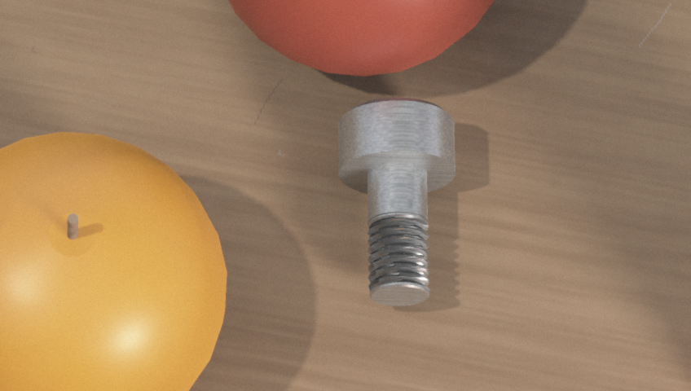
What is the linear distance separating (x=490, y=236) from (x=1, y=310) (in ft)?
0.489

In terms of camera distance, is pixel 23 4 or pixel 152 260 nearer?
pixel 152 260

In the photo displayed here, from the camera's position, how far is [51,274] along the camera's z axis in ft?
2.084

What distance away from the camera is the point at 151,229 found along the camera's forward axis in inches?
25.39

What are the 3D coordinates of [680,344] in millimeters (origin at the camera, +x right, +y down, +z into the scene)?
(88, 39, 719)

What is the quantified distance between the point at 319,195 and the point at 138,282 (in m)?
0.097

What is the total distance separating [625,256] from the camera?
72.7cm

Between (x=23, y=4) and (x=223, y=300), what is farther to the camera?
(x=23, y=4)

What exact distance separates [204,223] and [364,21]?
0.068 metres

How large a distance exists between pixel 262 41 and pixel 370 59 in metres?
0.051

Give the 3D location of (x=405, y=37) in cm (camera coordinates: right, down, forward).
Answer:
(1.5, -4.0, 69.4)

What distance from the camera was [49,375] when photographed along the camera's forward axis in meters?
0.638

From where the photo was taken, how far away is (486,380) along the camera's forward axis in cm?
71.0

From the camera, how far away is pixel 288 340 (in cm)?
70.9

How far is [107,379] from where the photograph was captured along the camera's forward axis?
25.24 inches

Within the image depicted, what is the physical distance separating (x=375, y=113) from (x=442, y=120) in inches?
0.71

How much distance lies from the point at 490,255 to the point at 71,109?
118mm

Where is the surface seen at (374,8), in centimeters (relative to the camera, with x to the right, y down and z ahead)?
(0.7, -4.7, 68.4)

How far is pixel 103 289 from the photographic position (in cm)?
63.6

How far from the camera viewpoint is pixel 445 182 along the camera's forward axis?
718 millimetres

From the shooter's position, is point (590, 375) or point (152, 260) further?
point (590, 375)
